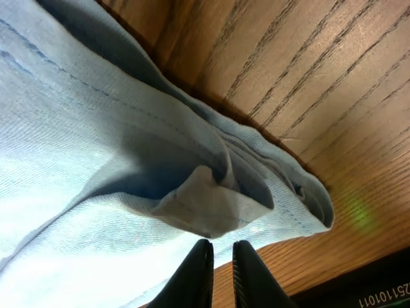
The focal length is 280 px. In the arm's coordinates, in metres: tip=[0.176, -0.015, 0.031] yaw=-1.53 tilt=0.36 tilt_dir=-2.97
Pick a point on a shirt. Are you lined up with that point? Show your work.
Shirt: at (53, 146)
Spot straight below the gripper: (219, 198)
Offset right in the image: about -0.060 m
Offset up in the image: about 0.021 m
Image right, in the arm's axes = (cos(yaw), sin(yaw)) = (cos(-1.53), sin(-1.53)) = (0.041, -0.999)
Image up, in the arm's axes = (-sin(yaw), cos(yaw)) = (0.999, 0.041)
Move = offset right * image right + offset up * image up = -0.060 * (0.041, -0.999) + 0.021 * (0.999, 0.041) = (0.019, 0.061) m
Target = tip + move = (0.176, -0.015) + (0.019, 0.061) = (0.195, 0.046) m
Length of the move = sqrt(0.019^2 + 0.061^2) = 0.064 m
Lined up (within 0.02 m)? 0.064 >= 0.02, so no
